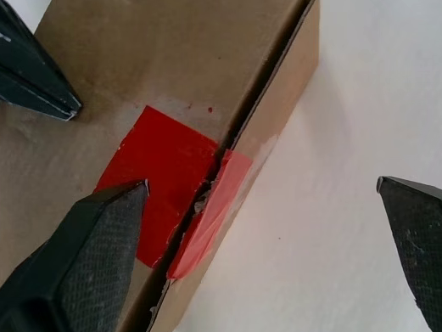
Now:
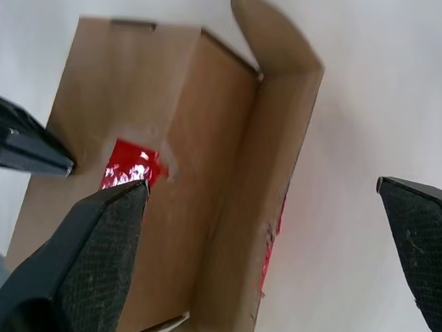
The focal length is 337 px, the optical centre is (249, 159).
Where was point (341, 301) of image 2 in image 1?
[357, 329]
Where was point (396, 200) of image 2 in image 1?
on the gripper
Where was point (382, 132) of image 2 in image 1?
[439, 155]
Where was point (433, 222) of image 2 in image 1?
on the gripper
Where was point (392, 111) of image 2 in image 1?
out of view
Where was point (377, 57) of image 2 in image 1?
out of view
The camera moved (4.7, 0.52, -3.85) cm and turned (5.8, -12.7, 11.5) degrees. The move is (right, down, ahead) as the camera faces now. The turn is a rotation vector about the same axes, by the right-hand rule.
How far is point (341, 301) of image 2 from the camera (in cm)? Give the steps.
In image 1: (357, 329)
Lens distortion: small
Without the rotation = (357, 329) rotated by (-5.8, 12.7, -11.5) degrees = (500, 360)
Parallax in x = 500 - 341 = 159 px
Pixels from centre = 500 - 249 = 251 px
Depth = (focal length * move right - pixels from centre * move ahead) / parallax = (337 * 4.7 - 251 * (-3.85)) / 159 = (1583.9 - (-966.35)) / 159 = 2550.25 / 159 = 16.0 cm
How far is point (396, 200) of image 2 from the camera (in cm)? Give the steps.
In image 1: it moves with the camera, so can't triangulate
Depth by eye ~ 9.2 cm
